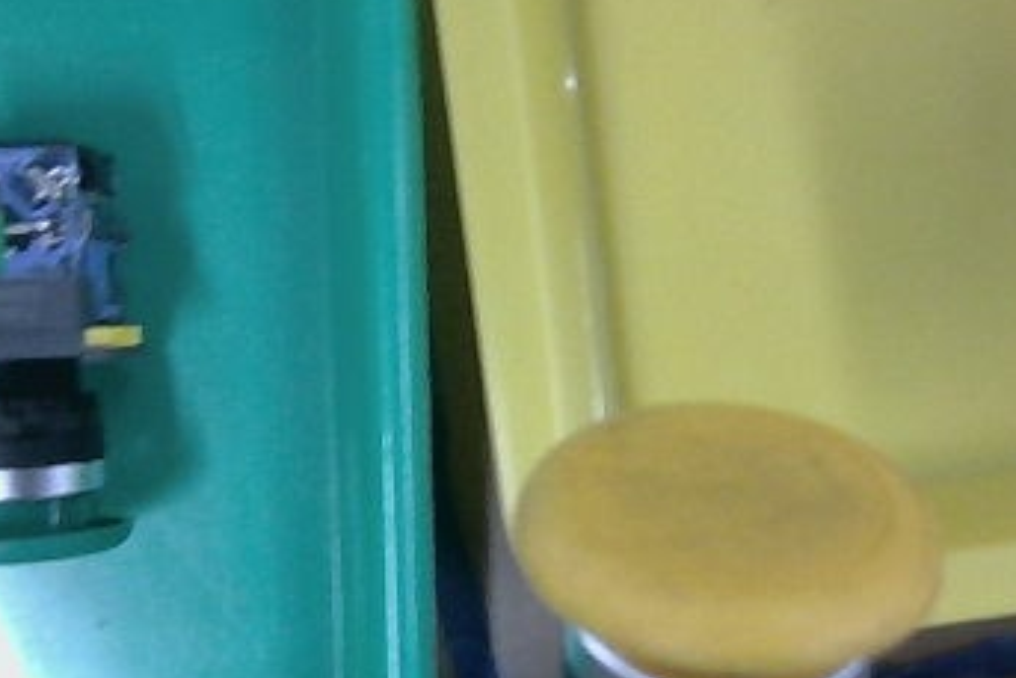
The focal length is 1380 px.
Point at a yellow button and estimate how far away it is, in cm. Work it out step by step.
Location: (739, 546)
Opposite edges: (519, 550), (937, 550)
Size in pixels = 937 - 519 = 418 px
Real size: about 4.0 cm
Distance = focal length * real size / size in pixels = 1380 * 4.0 / 418 = 13.2 cm
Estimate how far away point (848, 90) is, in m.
0.281
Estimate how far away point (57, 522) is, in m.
0.259
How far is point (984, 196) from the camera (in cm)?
28.5
